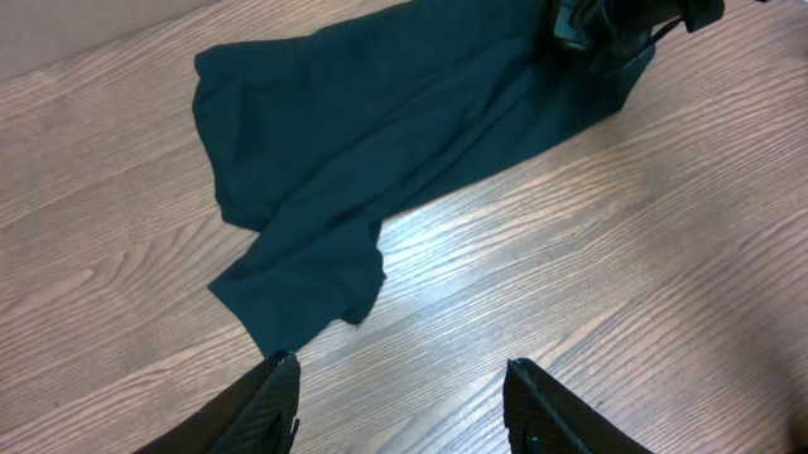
**Question:** What lateral offset do the fingertips have to make up to be aligned with the cloth @ <362, 115>?
**Answer:** left: 50 millimetres

**Question:** How far in front of the tool tip does the cloth @ <362, 115> sit along the gripper's pointing direction, ignoring sideways offset?
**Answer:** around 413 millimetres

